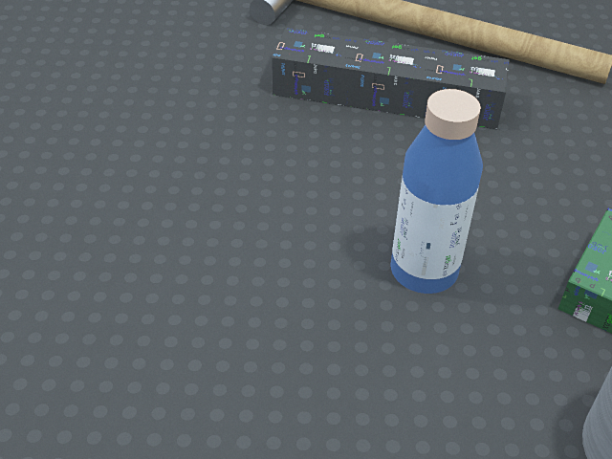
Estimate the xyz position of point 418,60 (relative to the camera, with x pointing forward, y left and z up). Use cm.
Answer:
(67.4, -9.2, 13.7)

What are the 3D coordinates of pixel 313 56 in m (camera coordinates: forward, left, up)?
(0.676, -0.006, 0.141)

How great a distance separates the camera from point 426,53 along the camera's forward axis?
0.682 metres

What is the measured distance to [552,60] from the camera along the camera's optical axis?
2.357 ft

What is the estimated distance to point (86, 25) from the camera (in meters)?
0.772

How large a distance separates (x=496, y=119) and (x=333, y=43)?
148 mm

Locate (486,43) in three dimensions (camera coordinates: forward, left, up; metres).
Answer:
(0.736, -0.160, 0.166)

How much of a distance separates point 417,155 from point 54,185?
0.942 ft

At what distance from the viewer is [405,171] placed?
1.645ft

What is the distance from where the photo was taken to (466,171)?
0.484 meters

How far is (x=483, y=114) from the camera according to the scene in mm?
668

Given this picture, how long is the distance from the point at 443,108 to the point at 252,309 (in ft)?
0.598

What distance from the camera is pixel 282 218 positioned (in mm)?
603

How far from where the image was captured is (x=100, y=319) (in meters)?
0.538

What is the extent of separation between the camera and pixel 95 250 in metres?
0.580
